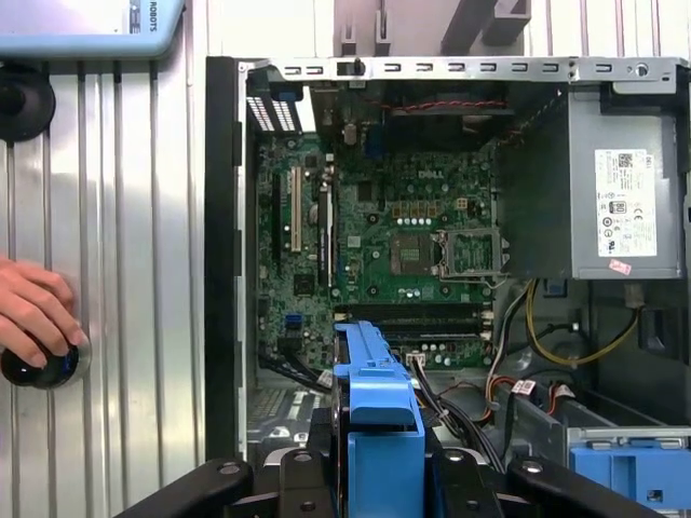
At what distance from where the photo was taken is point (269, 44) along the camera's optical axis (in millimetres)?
471

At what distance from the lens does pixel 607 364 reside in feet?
1.35

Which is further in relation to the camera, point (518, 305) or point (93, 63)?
point (93, 63)

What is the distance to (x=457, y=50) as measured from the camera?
0.45 metres

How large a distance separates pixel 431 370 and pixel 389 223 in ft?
0.52

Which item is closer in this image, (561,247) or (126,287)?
(561,247)

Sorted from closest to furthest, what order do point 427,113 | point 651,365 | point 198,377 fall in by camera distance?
point 427,113
point 651,365
point 198,377

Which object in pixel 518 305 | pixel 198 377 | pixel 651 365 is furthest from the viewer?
pixel 198 377

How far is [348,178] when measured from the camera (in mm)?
447

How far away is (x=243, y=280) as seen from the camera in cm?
29.3

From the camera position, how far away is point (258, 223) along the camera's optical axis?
44.5 cm

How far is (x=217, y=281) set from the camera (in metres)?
0.29

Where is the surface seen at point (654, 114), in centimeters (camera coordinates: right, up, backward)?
(22.6, 10.8, -30.6)

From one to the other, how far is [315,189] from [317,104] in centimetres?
10.1

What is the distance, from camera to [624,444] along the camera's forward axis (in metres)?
0.30

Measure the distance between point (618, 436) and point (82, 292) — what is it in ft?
1.68

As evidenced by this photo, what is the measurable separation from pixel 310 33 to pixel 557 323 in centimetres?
41.3

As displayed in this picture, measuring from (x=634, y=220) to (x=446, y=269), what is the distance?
0.17 m

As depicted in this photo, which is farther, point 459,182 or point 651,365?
point 459,182

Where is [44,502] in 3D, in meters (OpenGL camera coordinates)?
(-0.320, -0.256, -0.455)

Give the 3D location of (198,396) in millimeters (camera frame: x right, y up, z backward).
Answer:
(-157, -144, -462)

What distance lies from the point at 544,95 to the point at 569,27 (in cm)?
22.9

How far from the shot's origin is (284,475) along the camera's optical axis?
0.336 feet
